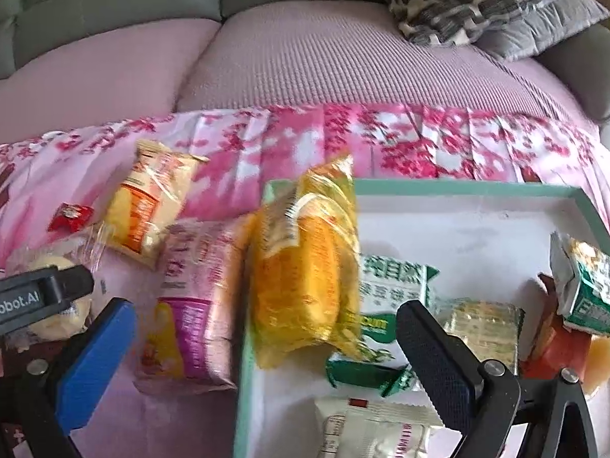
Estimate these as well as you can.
Seen from the camera, in which direction would pushing the cracker pack at (482, 328) sideways never bring it nearer to the white packet at (369, 450): right or left?
[A] left [B] right
B

An arrow drawn on the photo from the yellow cake pack at (308, 272) to the cracker pack at (482, 328) points which way horizontally, right or left?
[A] left [B] right
B

To drag a selection box from the center of the white packet at (369, 450) to the center of the green biscuit pack at (389, 292) in top-origin pixel coordinates, would the y displacement be positive or negative?
[A] positive [B] negative
B

Rotate this image 180 degrees: would the yellow cake pack at (308, 272) then appear higher than the white packet at (369, 450)?
[A] no [B] yes
A

A robot ignoring depth compares the image sizes of the green biscuit pack at (389, 292) and the white packet at (369, 450). Would it underestimate or overestimate the true size of the white packet at (369, 450) relative to the green biscuit pack at (389, 292)?
[A] overestimate [B] underestimate
A

